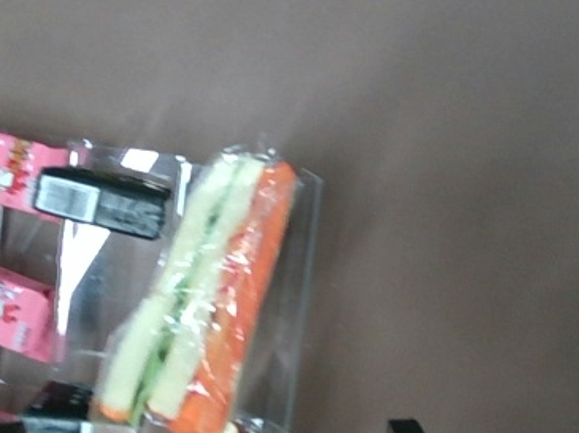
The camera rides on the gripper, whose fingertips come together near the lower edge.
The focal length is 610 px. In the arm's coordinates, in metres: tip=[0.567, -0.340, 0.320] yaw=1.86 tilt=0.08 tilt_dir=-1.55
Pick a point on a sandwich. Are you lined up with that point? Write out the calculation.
Sandwich: pixel (178, 351)
Going straight down, the gripper lands at: (251, 308)
Offset right in the image ≈ -0.027 m
Offset up in the image ≈ -0.010 m
Image right, in the arm's axes = (cos(yaw), sin(yaw)) = (cos(1.86), sin(1.86)) = (-0.285, 0.958)
Image up, in the arm's axes = (-sin(yaw), cos(yaw)) = (-0.958, -0.285)
Move = offset right * image right + offset up * image up = -0.027 * (-0.285, 0.958) + (-0.010) * (-0.958, -0.285) = (0.017, -0.023) m
Target = tip + move = (0.567, -0.340) + (0.017, -0.023) = (0.584, -0.363) m
Distance to move = sqrt(0.017^2 + (-0.023)^2) = 0.029 m
Lined up (within 0.02 m)? 0.029 >= 0.02, so no
